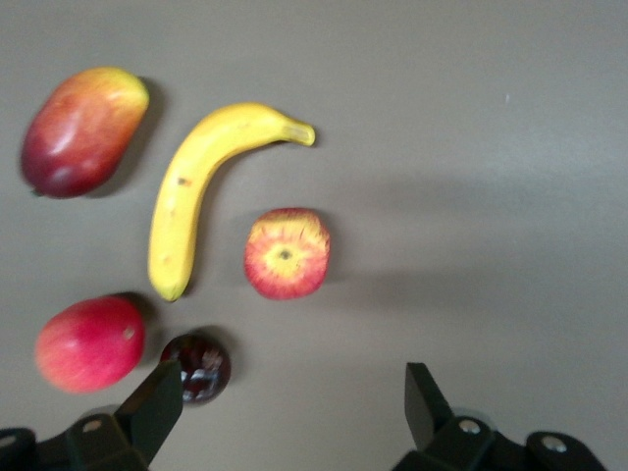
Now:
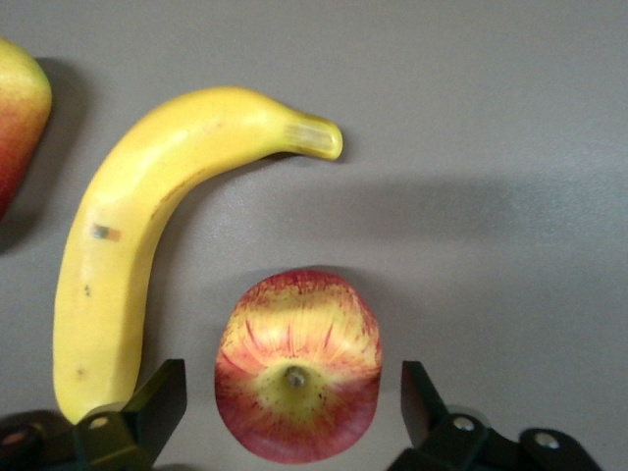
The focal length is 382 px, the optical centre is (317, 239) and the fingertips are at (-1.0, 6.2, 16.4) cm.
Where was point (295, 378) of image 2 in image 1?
[285, 255]
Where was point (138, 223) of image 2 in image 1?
[201, 177]
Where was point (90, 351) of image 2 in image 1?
[172, 247]
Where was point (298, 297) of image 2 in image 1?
[287, 217]
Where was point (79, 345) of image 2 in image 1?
[166, 244]
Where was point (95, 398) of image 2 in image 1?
[173, 274]
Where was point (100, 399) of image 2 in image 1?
[176, 275]
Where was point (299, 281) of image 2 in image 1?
[288, 211]
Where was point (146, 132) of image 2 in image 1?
[206, 127]
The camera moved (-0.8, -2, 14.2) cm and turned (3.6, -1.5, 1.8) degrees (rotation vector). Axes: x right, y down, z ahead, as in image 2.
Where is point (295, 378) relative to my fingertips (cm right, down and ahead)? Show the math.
In image 1: (285, 255)
Lens distortion: small
Corrected for the turn = (285, 255) rotated by (-3.6, 1.5, -1.8) degrees = (296, 280)
Disparity in y = 280 - 378 = -98 px
Pixels from centre = 280 - 239 = 41 px
Depth = (focal length * move down - pixels from centre * move ahead) / disparity = (382 * (-2) - 41 * 14.2) / (-98) = (-764 - 582.2) / (-98) = -1346.2 / (-98) = 13.7 cm
Right of the camera = (x - centre x) * depth / focal length = (295 - 317) * 13.7 / 382 = -0.8 cm
Down from the camera = (y - centre y) * depth / focal length = (378 - 239) * 13.7 / 382 = 5.0 cm
Offset = (right, down, depth) - fingertips = (-0.8, 5.0, 13.7) - (-1.0, 6.2, 16.4) = (0.2, -1.2, -2.7) cm
Between the fingers? maybe
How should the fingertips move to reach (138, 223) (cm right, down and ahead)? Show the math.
In image 1: (201, 177)
Lens distortion: small
Corrected for the turn = (201, 177) rotated by (-3.6, 1.5, -1.8) degrees = (211, 205)
Disparity in x = 211 - 138 = 73 px
Pixels from centre = 211 - 317 = -106 px
Depth = (focal length * move right - pixels from centre * move ahead) / disparity = (382 * (-0.8) - (-106) * 14.2) / 73 = (-305.6 - (-1505.2)) / 73 = 1199.6 / 73 = 16.4 cm
Right of the camera = (x - centre x) * depth / focal length = (138 - 317) * 16.4 / 382 = -7.7 cm
Down from the camera = (y - centre y) * depth / focal length = (223 - 239) * 16.4 / 382 = -0.7 cm
Offset = (right, down, depth) - fingertips = (-7.7, -0.7, 16.4) - (-1.0, 6.2, 16.4) = (-6.7, -6.9, 0.0) cm
Between the fingers? no
